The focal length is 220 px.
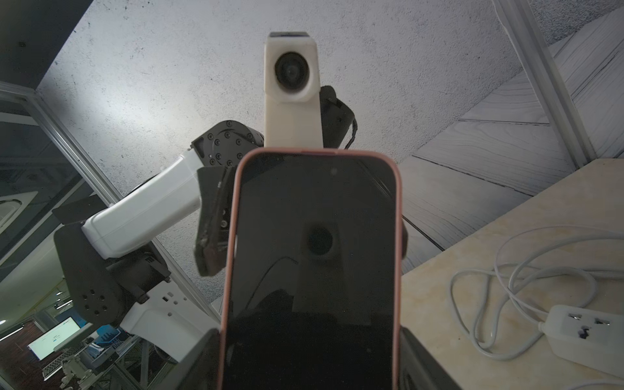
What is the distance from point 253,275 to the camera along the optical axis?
87 millimetres

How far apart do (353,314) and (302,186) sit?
5.1 centimetres

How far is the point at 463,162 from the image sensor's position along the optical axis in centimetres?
52.3

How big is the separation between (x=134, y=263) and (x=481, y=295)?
53.4 centimetres

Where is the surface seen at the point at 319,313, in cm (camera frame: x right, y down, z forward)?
(0.4, 4.0, 8.6)

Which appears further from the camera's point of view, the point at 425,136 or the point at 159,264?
the point at 425,136

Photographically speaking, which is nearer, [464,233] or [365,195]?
[365,195]

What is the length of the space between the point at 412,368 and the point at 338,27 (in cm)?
62.6

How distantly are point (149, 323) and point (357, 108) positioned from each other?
0.559 metres

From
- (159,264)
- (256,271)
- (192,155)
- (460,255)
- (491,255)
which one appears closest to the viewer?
(256,271)

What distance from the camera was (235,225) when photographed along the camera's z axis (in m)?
0.088

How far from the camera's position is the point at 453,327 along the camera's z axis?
0.352 meters

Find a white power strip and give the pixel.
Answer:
[587, 333]

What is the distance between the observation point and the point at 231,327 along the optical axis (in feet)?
0.280

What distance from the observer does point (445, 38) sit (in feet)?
1.639

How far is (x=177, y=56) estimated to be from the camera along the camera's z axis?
527 millimetres

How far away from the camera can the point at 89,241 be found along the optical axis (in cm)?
27.8

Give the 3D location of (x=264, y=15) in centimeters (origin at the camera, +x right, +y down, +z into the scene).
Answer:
(-10.3, -41.4, 51.1)
